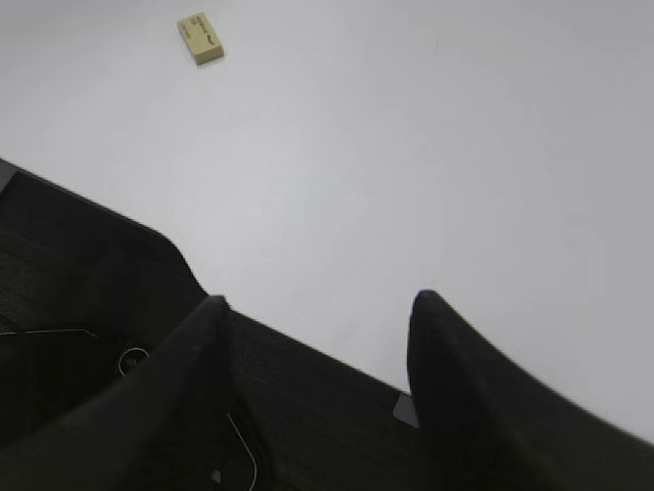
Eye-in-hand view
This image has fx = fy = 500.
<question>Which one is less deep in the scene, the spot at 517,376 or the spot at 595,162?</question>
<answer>Closer: the spot at 517,376</answer>
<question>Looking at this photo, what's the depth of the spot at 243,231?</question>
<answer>About 321mm.</answer>
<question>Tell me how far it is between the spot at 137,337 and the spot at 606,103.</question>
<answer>Straight line: 873mm.</answer>
